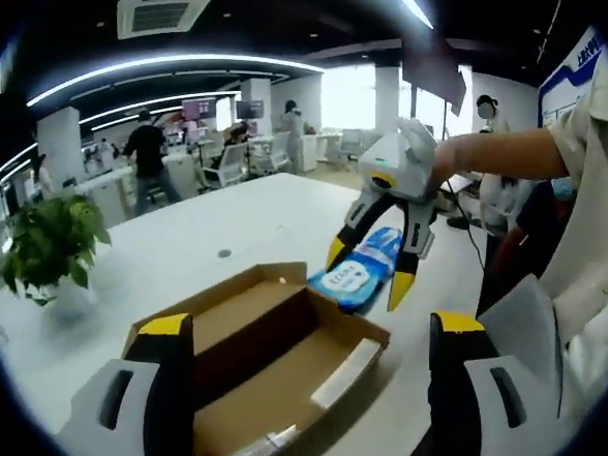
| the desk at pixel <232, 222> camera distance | 74.1 centimetres |
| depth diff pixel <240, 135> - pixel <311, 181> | 124.3 centimetres |
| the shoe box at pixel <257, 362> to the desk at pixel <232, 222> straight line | 53.4 centimetres |
